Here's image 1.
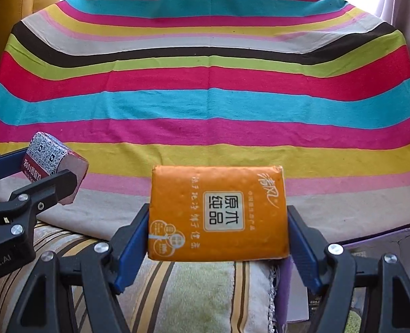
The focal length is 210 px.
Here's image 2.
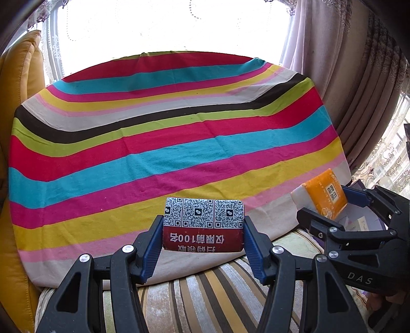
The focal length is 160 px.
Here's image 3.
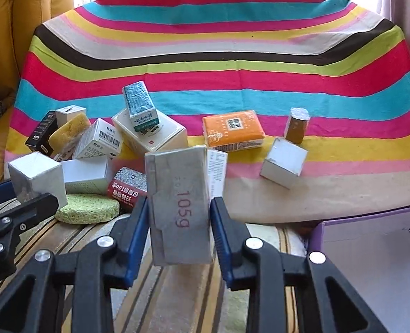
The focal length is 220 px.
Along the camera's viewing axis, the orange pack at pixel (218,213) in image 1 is 9.8 centimetres out.
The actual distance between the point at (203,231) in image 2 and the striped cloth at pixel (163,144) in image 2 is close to 24.2 centimetres.
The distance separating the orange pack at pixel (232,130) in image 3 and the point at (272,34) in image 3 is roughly 40.3 centimetres.
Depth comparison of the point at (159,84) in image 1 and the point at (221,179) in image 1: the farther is the point at (159,84) in image 1.
